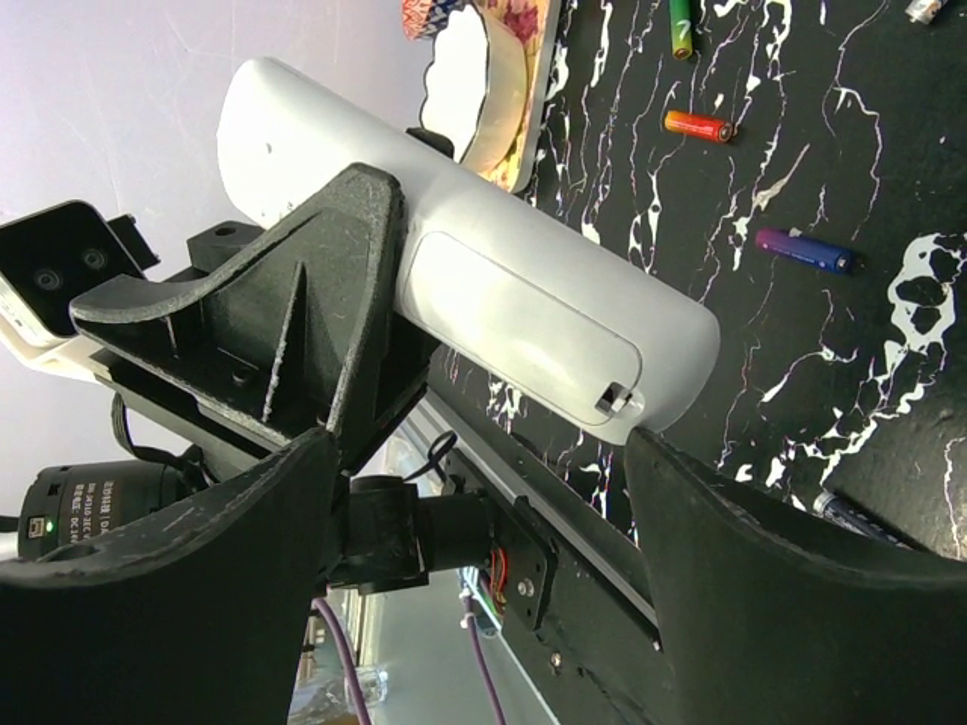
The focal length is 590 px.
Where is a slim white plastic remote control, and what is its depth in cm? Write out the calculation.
Location: (514, 319)
Edge pixels: (220, 120), (695, 398)
Span in pixels = √((695 − 220)² + (398 − 120)²) = 550 px
Physical span ≈ 13.9 cm
Depth = focal length × physical span ÷ span in pixels = 590 × 13.9 ÷ 550 = 14.9 cm
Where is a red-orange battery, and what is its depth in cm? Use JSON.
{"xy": [698, 126], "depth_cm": 30.9}
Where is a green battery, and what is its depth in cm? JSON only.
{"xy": [680, 23], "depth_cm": 32.2}
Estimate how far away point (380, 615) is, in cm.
83.6
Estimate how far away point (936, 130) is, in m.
0.22
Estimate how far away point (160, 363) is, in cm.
17.7
